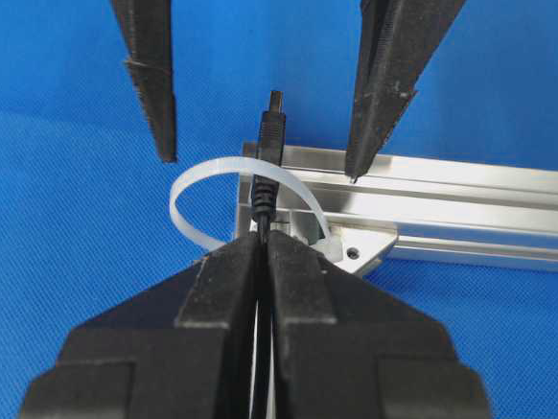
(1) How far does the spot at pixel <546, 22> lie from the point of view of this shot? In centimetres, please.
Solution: approximately 33.1cm
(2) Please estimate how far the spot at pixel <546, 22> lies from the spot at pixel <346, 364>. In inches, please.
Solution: approximately 12.1in
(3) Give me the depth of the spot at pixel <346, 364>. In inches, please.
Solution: approximately 3.2in
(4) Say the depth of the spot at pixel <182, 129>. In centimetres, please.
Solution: approximately 26.3cm
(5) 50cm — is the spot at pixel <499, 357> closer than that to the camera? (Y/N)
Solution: Y
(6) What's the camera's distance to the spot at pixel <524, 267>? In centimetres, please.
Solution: approximately 24.7cm
